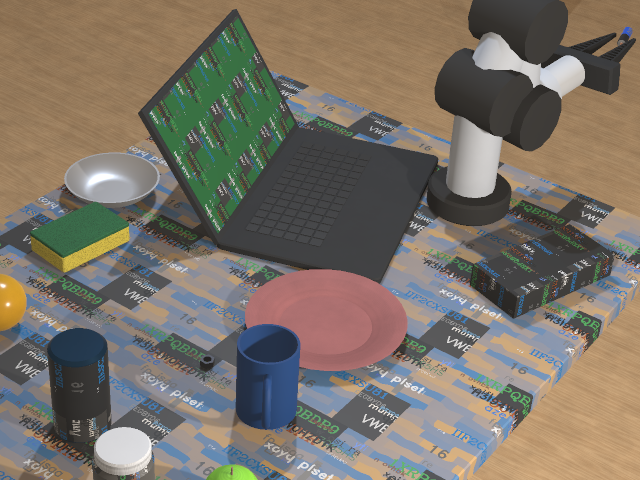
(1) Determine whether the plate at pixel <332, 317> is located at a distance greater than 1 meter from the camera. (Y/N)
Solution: Y
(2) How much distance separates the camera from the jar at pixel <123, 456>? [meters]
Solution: 1.29
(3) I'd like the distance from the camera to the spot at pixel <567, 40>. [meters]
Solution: 4.05
